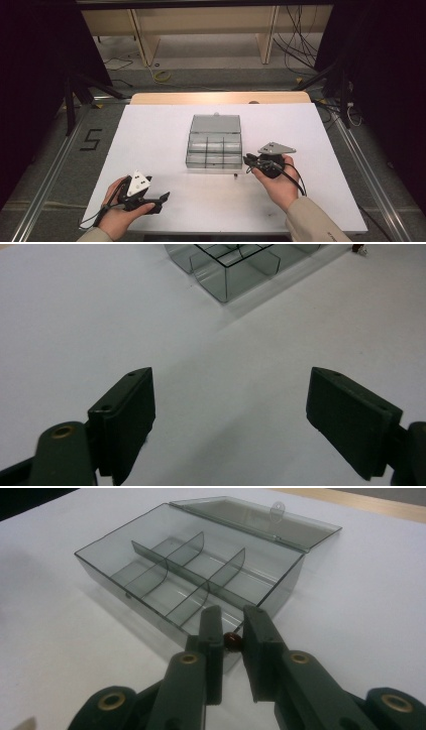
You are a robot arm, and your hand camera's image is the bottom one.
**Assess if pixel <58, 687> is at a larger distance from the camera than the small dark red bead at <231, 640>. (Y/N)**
Y

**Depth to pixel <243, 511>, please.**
322 mm

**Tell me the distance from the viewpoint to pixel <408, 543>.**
252 mm

